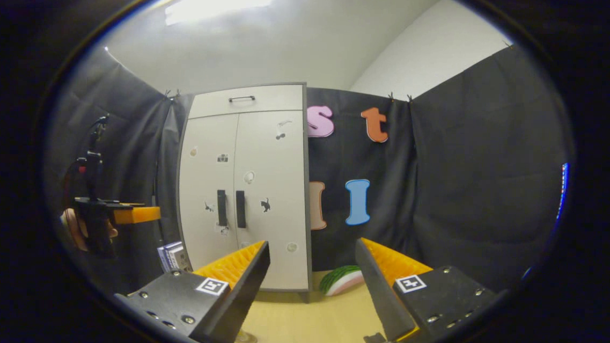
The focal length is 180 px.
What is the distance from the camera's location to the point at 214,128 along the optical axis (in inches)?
24.07

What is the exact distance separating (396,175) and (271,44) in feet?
7.353

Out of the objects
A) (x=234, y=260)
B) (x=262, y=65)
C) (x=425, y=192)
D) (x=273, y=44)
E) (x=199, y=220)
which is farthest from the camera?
(x=262, y=65)

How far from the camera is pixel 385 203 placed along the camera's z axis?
100.3cm

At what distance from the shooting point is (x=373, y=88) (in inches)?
76.63

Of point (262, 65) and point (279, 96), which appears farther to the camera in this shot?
point (262, 65)

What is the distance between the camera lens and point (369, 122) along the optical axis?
1.062 metres

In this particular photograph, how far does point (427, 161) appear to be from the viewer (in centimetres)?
94.2

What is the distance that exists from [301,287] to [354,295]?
368 mm

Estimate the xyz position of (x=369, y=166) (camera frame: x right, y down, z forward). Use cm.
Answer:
(40.7, -3.8, 102.7)

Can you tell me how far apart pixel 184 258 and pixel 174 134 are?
824mm

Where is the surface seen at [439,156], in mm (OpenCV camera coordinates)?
(850, -108, 845)

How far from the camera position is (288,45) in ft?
5.498

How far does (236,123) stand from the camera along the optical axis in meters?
0.622

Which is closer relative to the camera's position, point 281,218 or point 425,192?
point 281,218

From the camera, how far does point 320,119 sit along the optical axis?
102.5 cm

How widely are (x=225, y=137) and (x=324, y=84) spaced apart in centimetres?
264.5

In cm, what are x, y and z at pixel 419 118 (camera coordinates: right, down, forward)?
(84.0, -44.0, 100.8)

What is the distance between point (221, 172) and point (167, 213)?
0.578m

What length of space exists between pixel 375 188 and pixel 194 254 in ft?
3.489

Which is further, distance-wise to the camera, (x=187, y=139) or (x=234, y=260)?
(x=187, y=139)

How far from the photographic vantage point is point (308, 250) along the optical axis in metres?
0.584

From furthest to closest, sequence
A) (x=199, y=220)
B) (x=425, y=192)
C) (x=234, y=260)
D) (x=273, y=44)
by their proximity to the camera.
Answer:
(x=273, y=44), (x=425, y=192), (x=199, y=220), (x=234, y=260)
